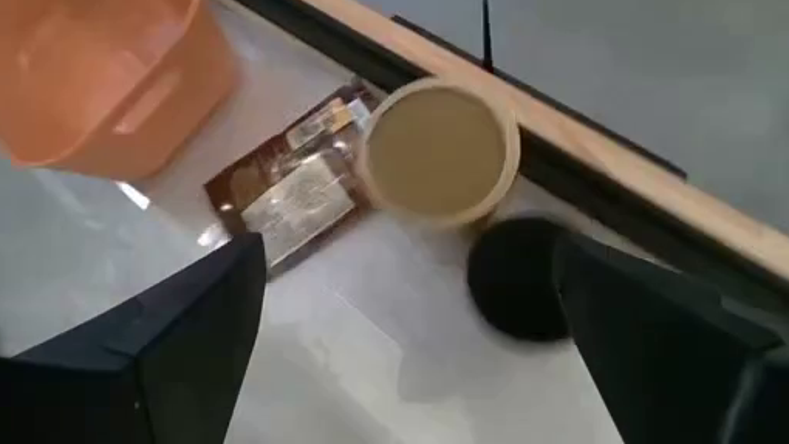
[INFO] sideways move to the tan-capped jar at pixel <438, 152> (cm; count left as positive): -1.6
